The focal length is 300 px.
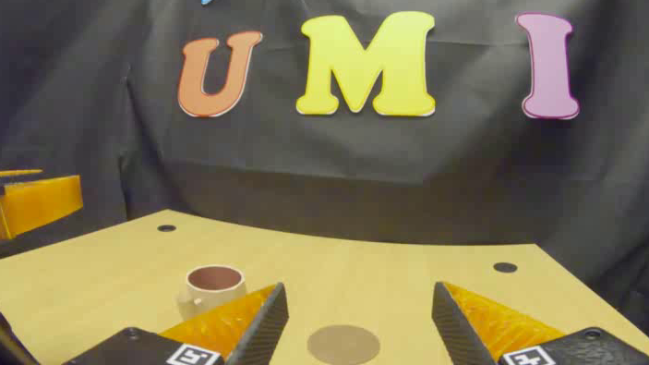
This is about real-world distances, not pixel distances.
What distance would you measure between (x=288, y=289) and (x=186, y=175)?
1.913 feet

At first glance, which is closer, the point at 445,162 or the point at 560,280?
the point at 560,280

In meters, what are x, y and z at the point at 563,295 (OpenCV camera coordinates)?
(0.422, 0.253, 0.370)

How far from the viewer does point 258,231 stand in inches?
30.74

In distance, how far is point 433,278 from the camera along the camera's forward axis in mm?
521

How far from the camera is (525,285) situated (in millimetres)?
435

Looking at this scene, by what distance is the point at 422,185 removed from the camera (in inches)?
26.02

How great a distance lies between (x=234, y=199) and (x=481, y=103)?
709mm

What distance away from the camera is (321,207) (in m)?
0.749

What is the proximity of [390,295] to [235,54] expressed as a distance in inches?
33.59

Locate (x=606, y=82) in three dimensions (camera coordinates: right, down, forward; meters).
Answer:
(0.666, -0.259, 0.420)

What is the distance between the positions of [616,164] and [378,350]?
0.703 meters

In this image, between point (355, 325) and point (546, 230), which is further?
point (546, 230)

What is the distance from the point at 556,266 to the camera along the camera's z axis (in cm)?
47.4

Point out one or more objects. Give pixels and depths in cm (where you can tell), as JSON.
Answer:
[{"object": "round brown coaster", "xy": [344, 344], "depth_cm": 35.7}, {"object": "cup", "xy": [212, 288]}]

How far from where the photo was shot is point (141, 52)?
86.1cm

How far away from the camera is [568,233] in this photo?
21.30 inches

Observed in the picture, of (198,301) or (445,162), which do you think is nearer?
(198,301)
